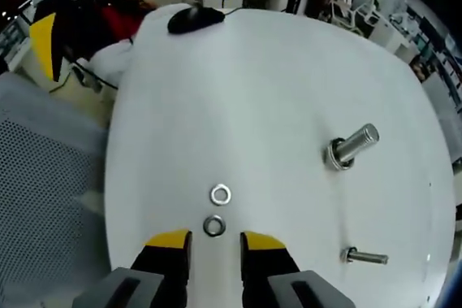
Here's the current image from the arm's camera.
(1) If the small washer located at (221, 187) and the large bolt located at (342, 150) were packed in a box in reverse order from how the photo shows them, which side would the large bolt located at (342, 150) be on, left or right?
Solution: left
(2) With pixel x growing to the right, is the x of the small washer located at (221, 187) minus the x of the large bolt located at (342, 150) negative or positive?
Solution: negative
